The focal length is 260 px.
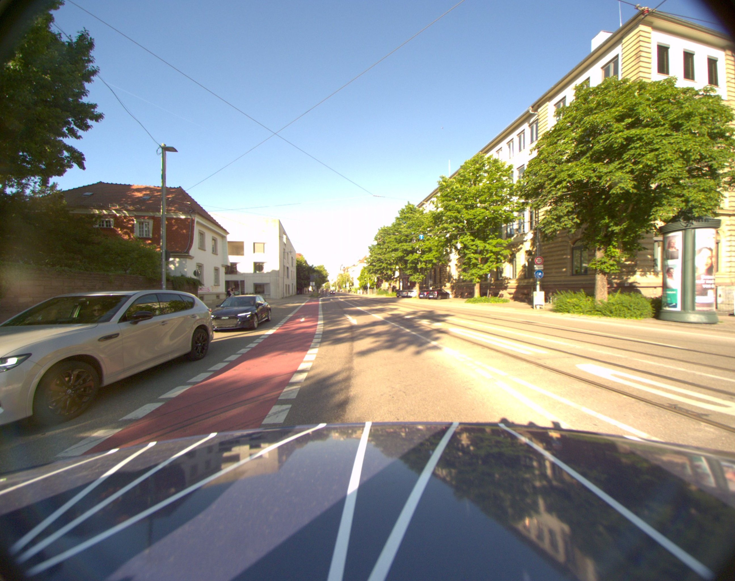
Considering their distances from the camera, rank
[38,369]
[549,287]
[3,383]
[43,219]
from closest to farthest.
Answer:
[3,383] → [38,369] → [43,219] → [549,287]

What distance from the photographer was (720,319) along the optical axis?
12.7 metres

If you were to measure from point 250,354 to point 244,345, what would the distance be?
1325 mm

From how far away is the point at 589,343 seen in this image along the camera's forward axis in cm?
763

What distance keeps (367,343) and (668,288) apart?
45.9 ft

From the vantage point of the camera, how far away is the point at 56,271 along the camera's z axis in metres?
9.79

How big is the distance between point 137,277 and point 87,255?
2.27 m

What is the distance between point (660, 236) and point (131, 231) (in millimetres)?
33711

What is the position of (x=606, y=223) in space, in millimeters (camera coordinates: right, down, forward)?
(12553, -3717, 13655)

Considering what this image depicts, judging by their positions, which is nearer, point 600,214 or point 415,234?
point 600,214

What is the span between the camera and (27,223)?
1088 centimetres

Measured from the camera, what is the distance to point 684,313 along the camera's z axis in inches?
434

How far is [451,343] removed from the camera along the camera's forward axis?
7.79 m

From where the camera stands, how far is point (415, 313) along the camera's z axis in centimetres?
1685

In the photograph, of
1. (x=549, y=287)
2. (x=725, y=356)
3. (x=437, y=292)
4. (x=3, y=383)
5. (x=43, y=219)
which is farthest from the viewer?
(x=437, y=292)

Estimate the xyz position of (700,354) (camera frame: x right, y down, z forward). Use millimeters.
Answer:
(8092, 1496, 6301)

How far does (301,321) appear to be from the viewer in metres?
13.7

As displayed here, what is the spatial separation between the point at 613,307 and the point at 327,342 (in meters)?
14.7

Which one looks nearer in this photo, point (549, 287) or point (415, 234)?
point (549, 287)

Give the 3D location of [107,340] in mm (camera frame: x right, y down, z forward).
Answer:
(-3928, 702, 3884)

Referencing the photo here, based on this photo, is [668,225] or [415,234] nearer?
[668,225]

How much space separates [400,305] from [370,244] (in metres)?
36.5

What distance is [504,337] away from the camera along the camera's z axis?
863cm
